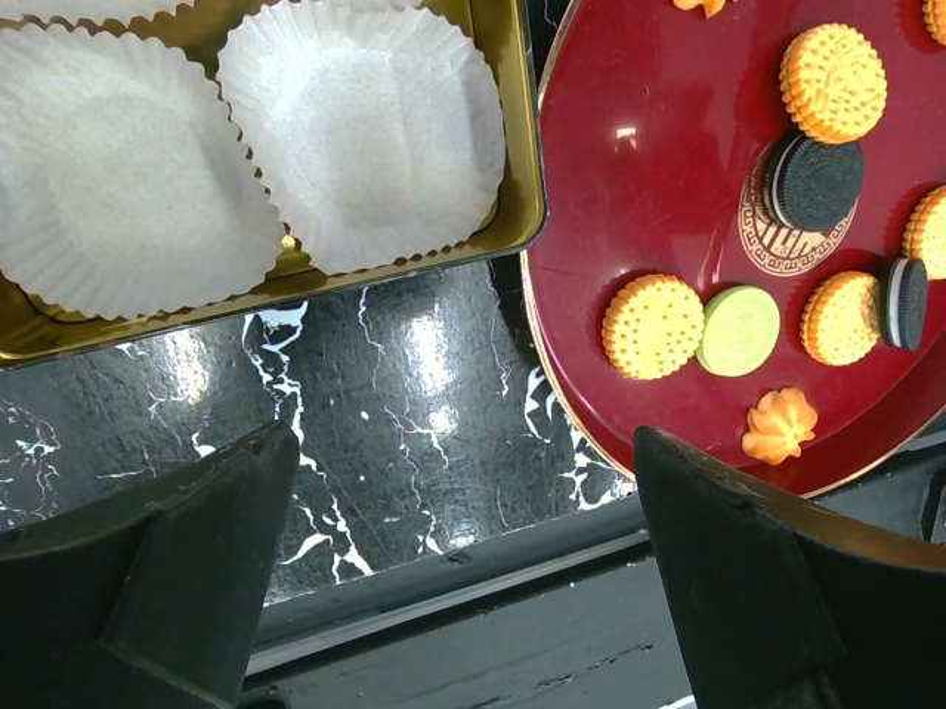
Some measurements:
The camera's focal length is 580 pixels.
Prompt: where's the paper cup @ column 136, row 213 relative to the fingertips? xyz in cm, axes x forward, y left, z up
Response: (3.9, 10.9, 6.8)

